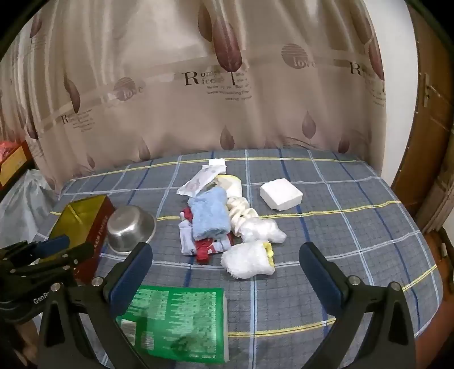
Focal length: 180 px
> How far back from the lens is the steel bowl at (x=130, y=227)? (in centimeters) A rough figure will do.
30
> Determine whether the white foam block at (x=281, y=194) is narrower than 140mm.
Yes
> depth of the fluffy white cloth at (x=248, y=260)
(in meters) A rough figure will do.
0.23
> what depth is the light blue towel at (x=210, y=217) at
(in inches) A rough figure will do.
11
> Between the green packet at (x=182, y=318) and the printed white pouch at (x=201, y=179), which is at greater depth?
printed white pouch
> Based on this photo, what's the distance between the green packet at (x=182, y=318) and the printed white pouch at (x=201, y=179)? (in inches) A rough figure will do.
10
